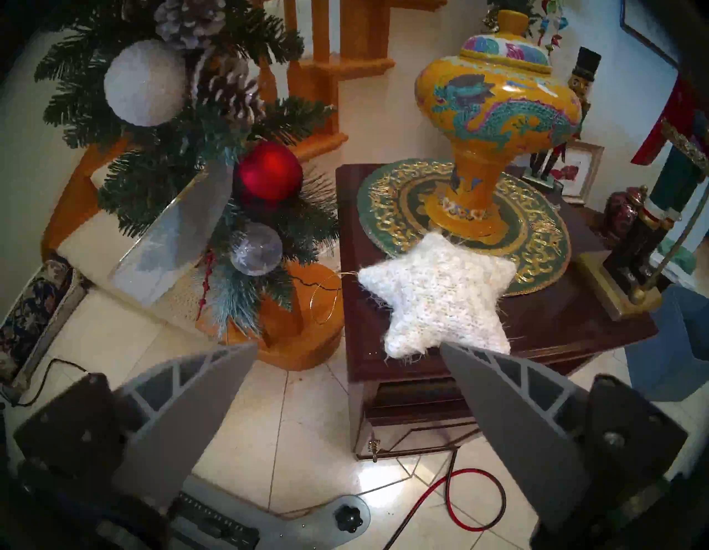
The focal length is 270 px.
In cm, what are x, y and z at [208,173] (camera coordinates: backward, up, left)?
(-23.7, 9.1, 13.0)

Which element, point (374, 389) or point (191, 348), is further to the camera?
point (191, 348)

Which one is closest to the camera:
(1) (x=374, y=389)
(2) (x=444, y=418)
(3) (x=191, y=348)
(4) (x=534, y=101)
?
(4) (x=534, y=101)

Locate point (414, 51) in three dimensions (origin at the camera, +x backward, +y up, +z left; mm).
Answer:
(-735, 675, -198)

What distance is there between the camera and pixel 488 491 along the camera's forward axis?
2.080 feet

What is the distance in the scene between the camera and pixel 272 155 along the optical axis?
281mm

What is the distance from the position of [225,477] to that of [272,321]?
476 mm

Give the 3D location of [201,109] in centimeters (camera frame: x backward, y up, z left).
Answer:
(-18.8, 12.5, 11.5)

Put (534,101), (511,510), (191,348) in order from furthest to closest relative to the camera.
(191,348)
(511,510)
(534,101)

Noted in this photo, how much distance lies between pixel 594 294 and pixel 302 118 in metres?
0.378

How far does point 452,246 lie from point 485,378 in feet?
0.484

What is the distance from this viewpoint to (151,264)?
266mm

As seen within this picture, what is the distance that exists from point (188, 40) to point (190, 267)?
21.1cm

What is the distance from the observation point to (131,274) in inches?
10.71

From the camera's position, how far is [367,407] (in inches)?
13.11

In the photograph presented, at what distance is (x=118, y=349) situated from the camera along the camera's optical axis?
919 mm

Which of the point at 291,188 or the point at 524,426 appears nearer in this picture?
the point at 524,426

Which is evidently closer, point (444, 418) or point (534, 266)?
point (534, 266)

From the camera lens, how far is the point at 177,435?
0.200 ft

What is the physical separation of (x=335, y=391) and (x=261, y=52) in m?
0.855

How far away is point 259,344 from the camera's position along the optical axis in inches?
29.37

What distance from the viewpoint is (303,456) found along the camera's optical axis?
0.718 metres

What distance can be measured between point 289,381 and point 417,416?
24.43 inches
